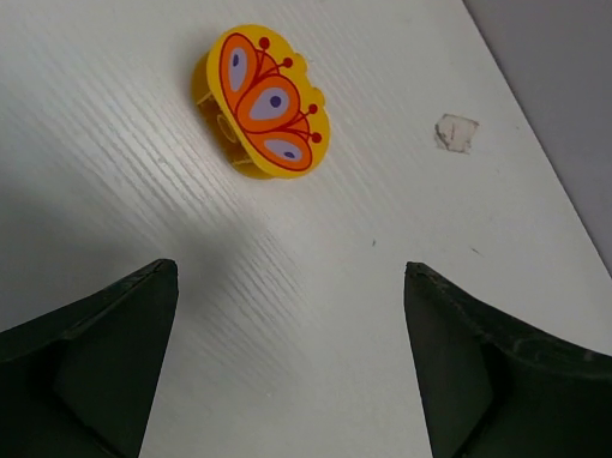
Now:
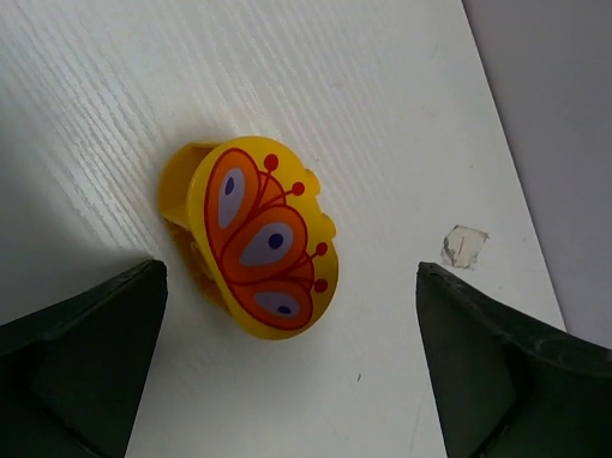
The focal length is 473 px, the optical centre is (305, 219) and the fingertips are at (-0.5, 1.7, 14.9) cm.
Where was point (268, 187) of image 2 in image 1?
[264, 61]
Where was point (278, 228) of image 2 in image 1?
[276, 92]
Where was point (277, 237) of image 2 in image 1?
[276, 99]
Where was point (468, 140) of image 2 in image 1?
[445, 41]
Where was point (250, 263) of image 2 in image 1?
[258, 117]
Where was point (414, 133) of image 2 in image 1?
[393, 37]
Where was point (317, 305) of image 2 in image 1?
[315, 152]
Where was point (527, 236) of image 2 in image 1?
[519, 125]
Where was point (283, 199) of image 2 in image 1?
[277, 70]
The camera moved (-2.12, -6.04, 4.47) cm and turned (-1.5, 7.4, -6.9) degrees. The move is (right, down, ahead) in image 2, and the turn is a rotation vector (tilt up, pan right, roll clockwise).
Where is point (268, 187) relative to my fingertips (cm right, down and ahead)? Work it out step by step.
Match in image 1: (264, 61)
Lens distortion: small
With the camera's turn undone = (264, 61) rotated by (1.5, -7.4, 6.9) degrees = (222, 37)
Disparity in y = 37 − 187 = -150 px
Pixels from centre = 37 − 219 = -182 px
Depth = (focal length × move down − pixels from centre × move ahead) / disparity = (473 × (-6.04) − (-182) × 4.47) / (-150) = (-2856.92 − (-813.54)) / (-150) = -2043.38 / (-150) = 13.6 cm
Right of the camera = (x − centre x) × depth / focal length = (268 − 305) × 13.6 / 473 = -1.1 cm
Down from the camera = (y − centre y) × depth / focal length = (187 − 219) × 13.6 / 473 = -0.9 cm
From the fingertips = (right, down, depth) − fingertips = (-1.1, -0.9, 13.6) − (-0.5, 1.7, 14.9) = (-0.6, -2.6, -1.3) cm
Between the fingers? no
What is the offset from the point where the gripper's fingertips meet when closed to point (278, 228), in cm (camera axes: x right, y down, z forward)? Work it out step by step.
Match in image 1: (276, 92)
Lens distortion: small
With the camera's turn undone = (276, 92) rotated by (1.5, -7.4, 6.9) degrees = (230, 70)
Disparity in y = 70 − 228 = -158 px
Pixels from centre = 70 − 219 = -149 px
Depth = (focal length × move down − pixels from centre × move ahead) / disparity = (473 × (-6.04) − (-149) × 4.47) / (-158) = (-2856.92 − (-666.03)) / (-158) = -2190.89 / (-158) = 13.9 cm
Right of the camera = (x − centre x) × depth / focal length = (278 − 305) × 13.9 / 473 = -0.8 cm
Down from the camera = (y − centre y) × depth / focal length = (228 − 219) × 13.9 / 473 = 0.3 cm
From the fingertips = (right, down, depth) − fingertips = (-0.8, 0.3, 13.9) − (-0.5, 1.7, 14.9) = (-0.3, -1.4, -1.0) cm
Between the fingers? maybe
